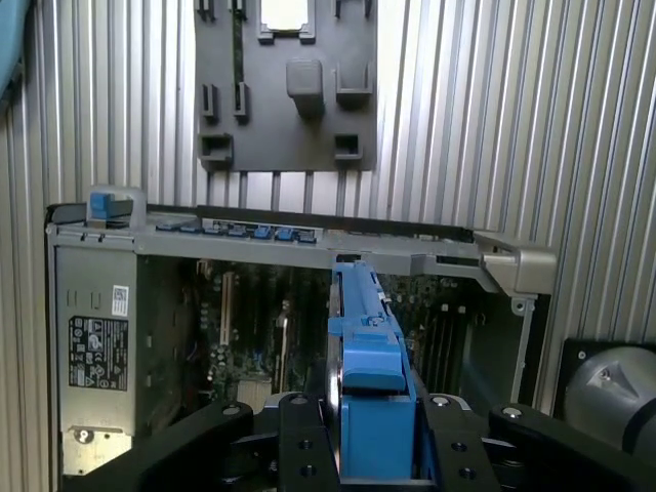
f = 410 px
Find the depth of the surface at 305,115. Answer: About 464mm from the camera.
How far does the blue carrier located at 368,368 sit from the surface at 203,136? Answer: They're about 390mm apart.
Tell me how far into the scene the surface at 203,136 sits, measured from the camera. Answer: The camera is 442mm from the surface at 203,136.
Distance of the blue carrier located at 368,368 from the lens? Answer: The depth is 118mm.
What distance is the surface at 525,110 from the camera at? Answer: Around 483mm.
Give an estimate of the distance between the surface at 127,105 and the surface at 492,129. Answer: Close to 433mm.
